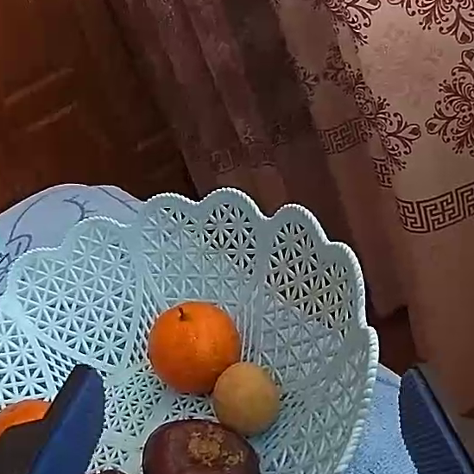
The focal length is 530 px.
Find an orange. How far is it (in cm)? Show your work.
Position in the image: (192, 344)
Opposite edges: (161, 378), (223, 310)
Span in pixels = sqrt((223 - 161)**2 + (378 - 310)**2) = 92 px
Physical span ~ 4.0 cm
Depth = focal length * physical span / span in pixels = 530 * 4.0 / 92 = 23.0 cm
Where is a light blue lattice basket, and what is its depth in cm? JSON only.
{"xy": [87, 298], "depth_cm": 27.2}
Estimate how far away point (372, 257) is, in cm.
103.4
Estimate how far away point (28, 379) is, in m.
0.251
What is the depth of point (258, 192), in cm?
100.2
